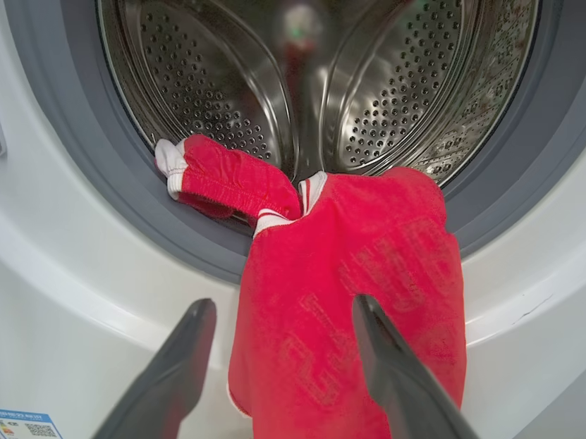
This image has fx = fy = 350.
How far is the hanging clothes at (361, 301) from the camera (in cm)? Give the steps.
Real size ≈ 15.3 cm
Opposite edges: (234, 341), (461, 270)
Size in pixels = √((461 - 234)² + (341 - 270)²) = 238 px
Depth = focal length · real size / size in pixels = 350 · 15.3 / 238 = 22.5 cm
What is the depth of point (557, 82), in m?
0.19
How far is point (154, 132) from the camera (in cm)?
26.1
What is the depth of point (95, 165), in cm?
19.2
